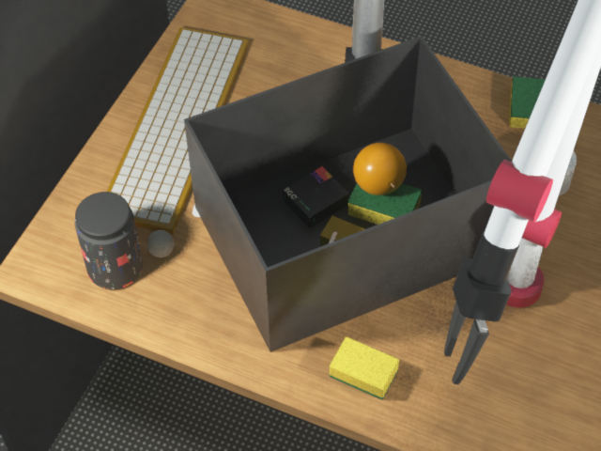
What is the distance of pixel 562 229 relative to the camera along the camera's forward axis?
6.568 ft

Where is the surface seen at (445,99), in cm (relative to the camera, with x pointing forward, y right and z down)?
(193.8, 22.5, -19.6)

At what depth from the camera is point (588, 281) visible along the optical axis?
194.4cm

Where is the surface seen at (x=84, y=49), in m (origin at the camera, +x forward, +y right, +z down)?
(2.190, -0.380, -0.309)

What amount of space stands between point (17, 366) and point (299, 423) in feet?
2.11

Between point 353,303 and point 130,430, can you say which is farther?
point 130,430

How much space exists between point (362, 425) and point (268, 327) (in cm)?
19.6

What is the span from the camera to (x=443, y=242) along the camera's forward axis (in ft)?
6.07

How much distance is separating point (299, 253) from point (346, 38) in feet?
1.58

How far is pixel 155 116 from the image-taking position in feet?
6.99

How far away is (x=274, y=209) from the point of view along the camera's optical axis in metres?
2.03

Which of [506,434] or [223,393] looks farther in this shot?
[223,393]

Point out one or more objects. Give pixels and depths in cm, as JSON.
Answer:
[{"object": "ball", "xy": [160, 243], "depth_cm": 194.6}]

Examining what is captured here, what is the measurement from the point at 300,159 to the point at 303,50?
277mm

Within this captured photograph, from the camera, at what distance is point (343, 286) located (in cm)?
181.8

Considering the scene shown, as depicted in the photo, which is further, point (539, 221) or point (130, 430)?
point (130, 430)

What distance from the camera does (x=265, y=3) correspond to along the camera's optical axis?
7.570 ft

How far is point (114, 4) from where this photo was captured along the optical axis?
7.353 feet
